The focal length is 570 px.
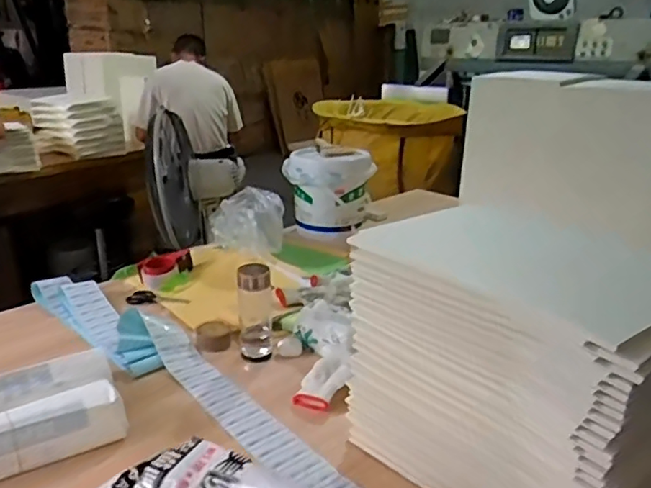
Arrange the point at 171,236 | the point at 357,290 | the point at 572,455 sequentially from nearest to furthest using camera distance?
the point at 572,455 < the point at 357,290 < the point at 171,236

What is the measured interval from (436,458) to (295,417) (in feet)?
0.87

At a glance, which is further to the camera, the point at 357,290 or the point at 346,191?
the point at 346,191

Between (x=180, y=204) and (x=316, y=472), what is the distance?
104.9 cm

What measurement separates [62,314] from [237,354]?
41.6cm

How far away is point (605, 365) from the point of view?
55.4 centimetres

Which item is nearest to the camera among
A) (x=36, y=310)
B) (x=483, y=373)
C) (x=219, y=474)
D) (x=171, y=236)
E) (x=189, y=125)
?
(x=219, y=474)

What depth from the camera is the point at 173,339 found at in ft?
3.70

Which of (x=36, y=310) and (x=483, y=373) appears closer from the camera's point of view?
(x=483, y=373)

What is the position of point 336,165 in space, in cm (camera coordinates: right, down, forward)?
(3.1, -22.2, 163.3)

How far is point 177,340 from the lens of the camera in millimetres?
1130

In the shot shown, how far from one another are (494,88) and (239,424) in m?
1.08

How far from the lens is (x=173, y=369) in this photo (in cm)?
106.4

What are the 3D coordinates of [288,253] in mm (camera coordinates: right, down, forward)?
(-123, 32, 1881)

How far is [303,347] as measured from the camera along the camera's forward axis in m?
1.15

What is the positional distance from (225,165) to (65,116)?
4.229 ft

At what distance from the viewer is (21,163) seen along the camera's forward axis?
2419mm

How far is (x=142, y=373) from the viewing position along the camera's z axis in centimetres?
104.8

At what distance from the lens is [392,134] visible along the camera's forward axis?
8.724ft

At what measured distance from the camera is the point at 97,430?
851 mm

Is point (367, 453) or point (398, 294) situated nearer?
point (398, 294)

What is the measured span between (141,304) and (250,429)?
519mm

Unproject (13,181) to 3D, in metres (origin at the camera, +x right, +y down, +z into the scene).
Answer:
(-1.378, -0.278, 2.453)
